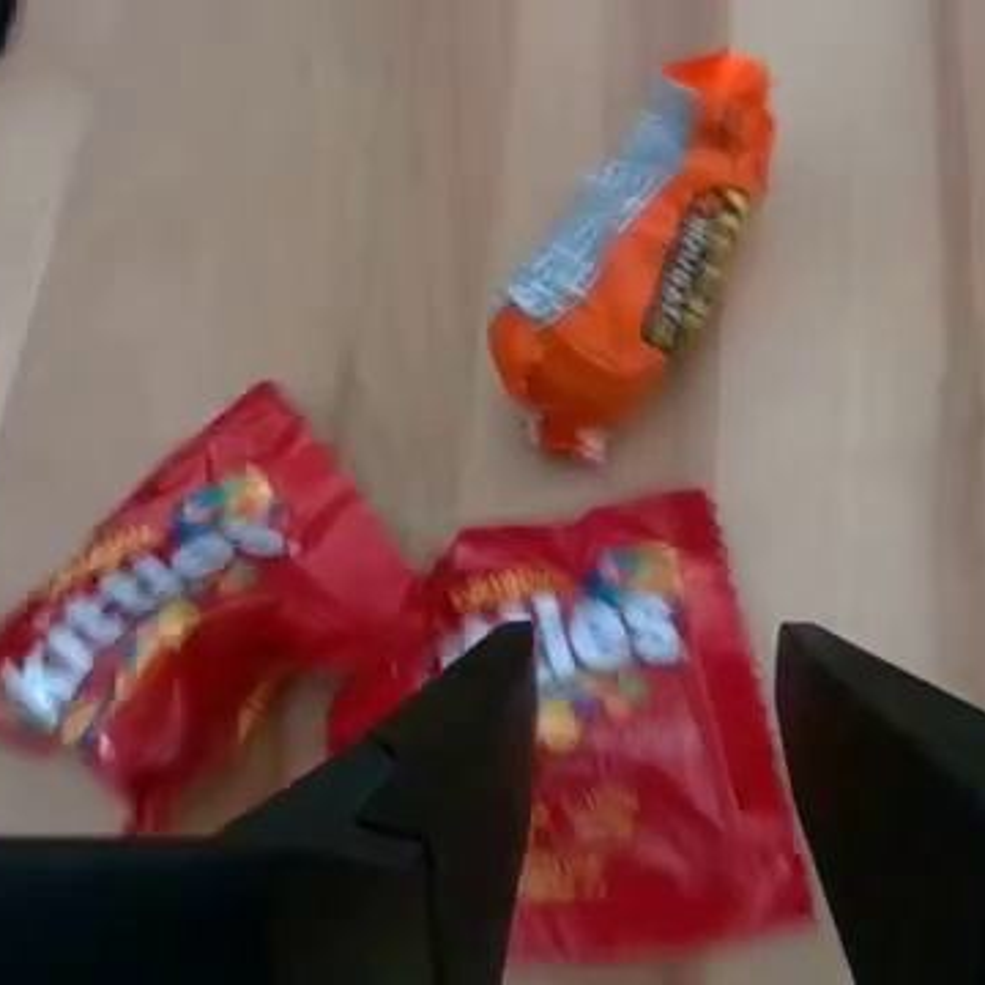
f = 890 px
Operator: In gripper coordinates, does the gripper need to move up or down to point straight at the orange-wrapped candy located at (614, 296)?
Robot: The gripper should go up.
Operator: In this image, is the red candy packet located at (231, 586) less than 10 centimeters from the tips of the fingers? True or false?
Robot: true
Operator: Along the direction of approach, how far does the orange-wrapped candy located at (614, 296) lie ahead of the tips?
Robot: 5.3 centimeters from the fingertips.
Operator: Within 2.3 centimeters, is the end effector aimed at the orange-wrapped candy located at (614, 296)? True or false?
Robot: false
